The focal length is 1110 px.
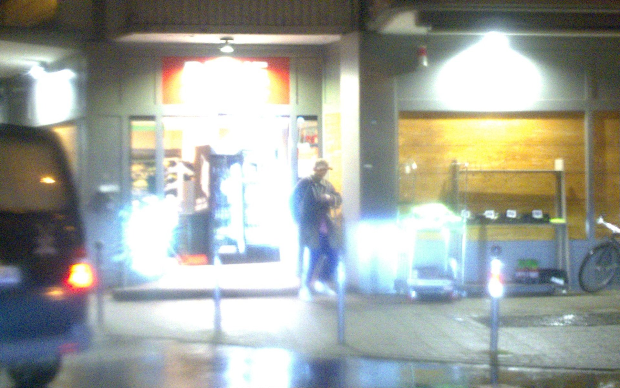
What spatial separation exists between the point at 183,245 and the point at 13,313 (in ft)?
28.0

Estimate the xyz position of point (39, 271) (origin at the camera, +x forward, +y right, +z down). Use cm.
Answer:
(714, -173, 52)

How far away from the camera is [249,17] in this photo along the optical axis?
1481 centimetres

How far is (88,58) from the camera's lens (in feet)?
51.3

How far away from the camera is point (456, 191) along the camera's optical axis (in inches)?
582

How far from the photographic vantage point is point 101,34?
15.5 m

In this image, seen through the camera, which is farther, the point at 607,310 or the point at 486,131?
the point at 486,131

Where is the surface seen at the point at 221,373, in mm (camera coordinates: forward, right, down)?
(11542, -899, 1898)

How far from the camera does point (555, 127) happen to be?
14903 millimetres

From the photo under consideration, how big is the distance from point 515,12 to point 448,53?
72.6 inches

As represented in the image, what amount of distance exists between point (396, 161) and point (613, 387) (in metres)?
4.23

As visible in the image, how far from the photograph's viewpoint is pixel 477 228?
583 inches

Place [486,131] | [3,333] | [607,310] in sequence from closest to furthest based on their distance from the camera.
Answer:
[3,333], [607,310], [486,131]

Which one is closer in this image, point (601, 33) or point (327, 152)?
point (601, 33)

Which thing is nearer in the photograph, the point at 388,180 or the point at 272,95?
the point at 388,180

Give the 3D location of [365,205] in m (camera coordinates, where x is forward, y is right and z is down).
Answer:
(14.61, 0.76, 0.20)

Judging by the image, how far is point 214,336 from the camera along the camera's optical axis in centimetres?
1142

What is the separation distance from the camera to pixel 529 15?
13.1 m

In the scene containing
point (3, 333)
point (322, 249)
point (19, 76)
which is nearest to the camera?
point (3, 333)

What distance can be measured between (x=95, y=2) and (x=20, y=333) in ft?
30.3

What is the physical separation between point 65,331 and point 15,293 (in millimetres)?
402

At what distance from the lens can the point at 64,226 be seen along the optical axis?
24.0 feet

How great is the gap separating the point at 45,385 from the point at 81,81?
8.74m
